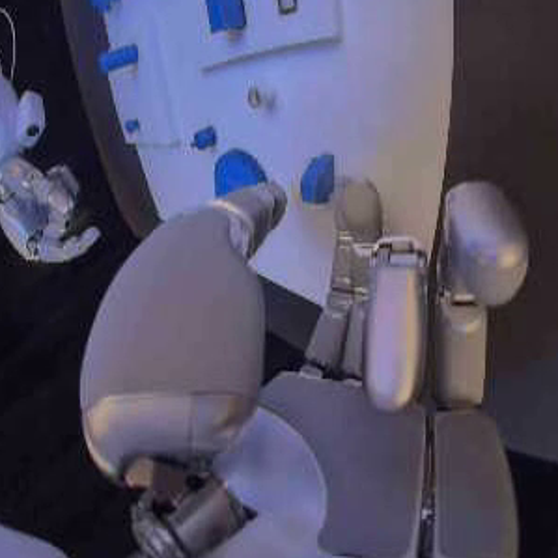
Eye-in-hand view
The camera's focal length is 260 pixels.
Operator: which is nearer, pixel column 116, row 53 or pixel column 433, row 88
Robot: pixel column 433, row 88
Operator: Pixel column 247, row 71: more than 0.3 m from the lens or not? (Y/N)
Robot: N.
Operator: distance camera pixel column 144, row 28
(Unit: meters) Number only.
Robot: 0.170
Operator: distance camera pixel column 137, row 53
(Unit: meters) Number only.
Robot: 0.180
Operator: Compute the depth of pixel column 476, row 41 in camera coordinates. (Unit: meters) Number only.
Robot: 0.064
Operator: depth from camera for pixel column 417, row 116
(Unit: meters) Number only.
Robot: 0.095
